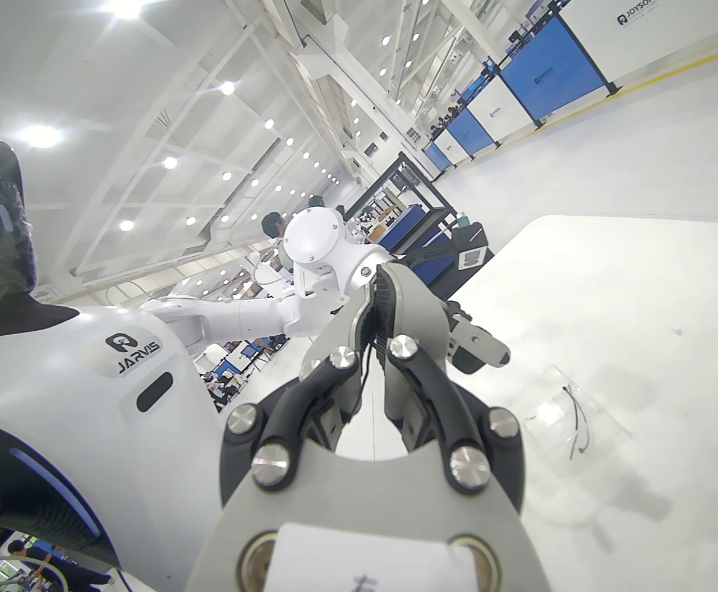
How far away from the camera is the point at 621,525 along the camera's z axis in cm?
21.3

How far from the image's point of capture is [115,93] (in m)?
2.343

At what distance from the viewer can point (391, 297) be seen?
0.113m

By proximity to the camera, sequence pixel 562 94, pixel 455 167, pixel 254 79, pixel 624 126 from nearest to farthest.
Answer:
pixel 624 126, pixel 562 94, pixel 254 79, pixel 455 167

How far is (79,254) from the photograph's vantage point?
3528 millimetres

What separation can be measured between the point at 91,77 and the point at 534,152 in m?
4.801

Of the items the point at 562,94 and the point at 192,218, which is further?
the point at 192,218

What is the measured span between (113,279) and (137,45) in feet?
12.608

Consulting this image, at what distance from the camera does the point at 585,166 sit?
2.157 metres

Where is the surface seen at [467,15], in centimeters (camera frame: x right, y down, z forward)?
(141.5, -364.3, 338.1)

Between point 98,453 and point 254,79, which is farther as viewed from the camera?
point 254,79

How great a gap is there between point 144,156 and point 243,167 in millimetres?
2138

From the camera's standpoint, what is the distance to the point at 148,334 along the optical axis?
38.6 centimetres

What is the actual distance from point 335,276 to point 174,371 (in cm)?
30.7

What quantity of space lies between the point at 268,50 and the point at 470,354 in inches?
195.86

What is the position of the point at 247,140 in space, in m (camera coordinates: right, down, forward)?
(-2.112, -2.620, 4.790)

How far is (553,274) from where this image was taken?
1.773 ft

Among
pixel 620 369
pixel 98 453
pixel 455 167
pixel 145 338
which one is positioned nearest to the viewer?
pixel 98 453

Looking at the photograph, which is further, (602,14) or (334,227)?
(602,14)

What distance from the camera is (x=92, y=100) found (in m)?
2.219

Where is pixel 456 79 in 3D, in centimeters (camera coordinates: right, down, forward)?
(183.0, -397.7, 504.4)

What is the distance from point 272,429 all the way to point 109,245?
5622mm

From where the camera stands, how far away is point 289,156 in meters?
5.966
